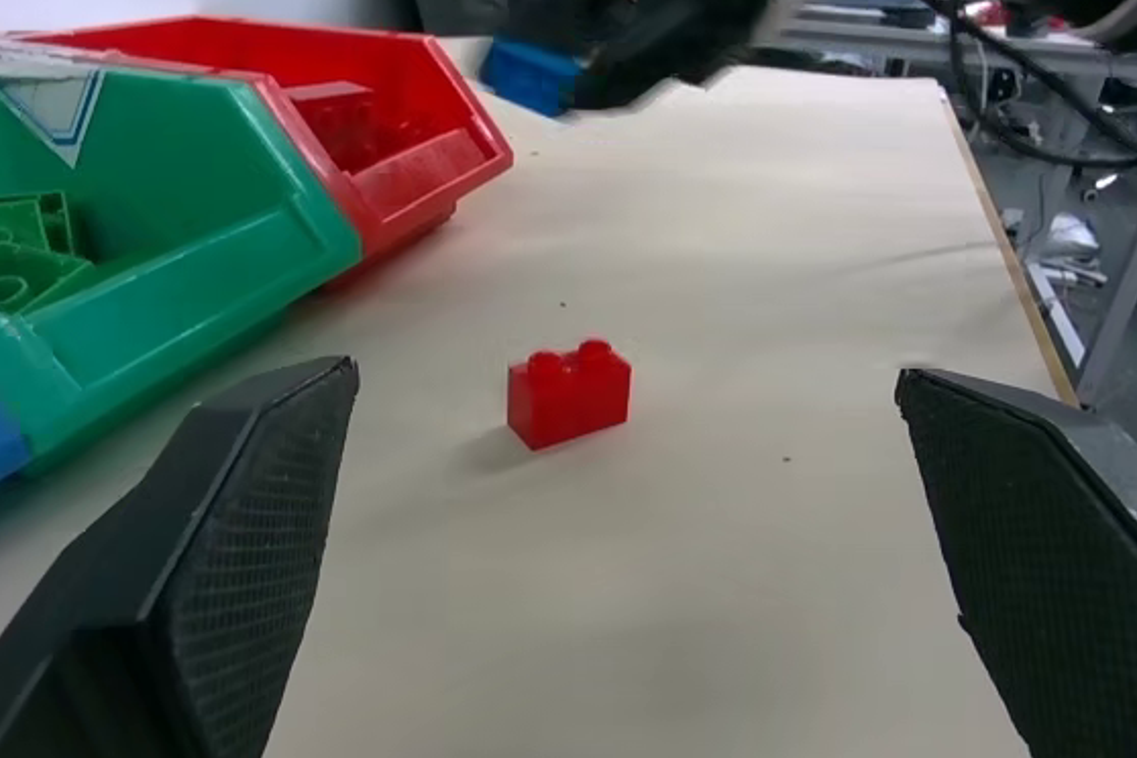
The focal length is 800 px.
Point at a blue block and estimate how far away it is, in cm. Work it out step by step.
Position in the image: (526, 76)
Edges: (517, 104), (539, 49)
Span in pixels = sqrt((539 - 517)^2 + (104 - 49)^2) = 59 px
Real span: about 2.0 cm
Distance from the camera = focal length * real span / span in pixels = 800 * 2.0 / 59 = 27.1 cm
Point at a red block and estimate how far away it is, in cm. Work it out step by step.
Position in the image: (563, 396)
Edges: (508, 410), (630, 371)
Span in pixels = sqrt((630 - 508)^2 + (410 - 371)^2) = 128 px
Real span: about 3.6 cm
Distance from the camera = focal length * real span / span in pixels = 800 * 3.6 / 128 = 22.5 cm
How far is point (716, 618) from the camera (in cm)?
17.2
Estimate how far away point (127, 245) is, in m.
0.291
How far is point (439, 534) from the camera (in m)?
0.194
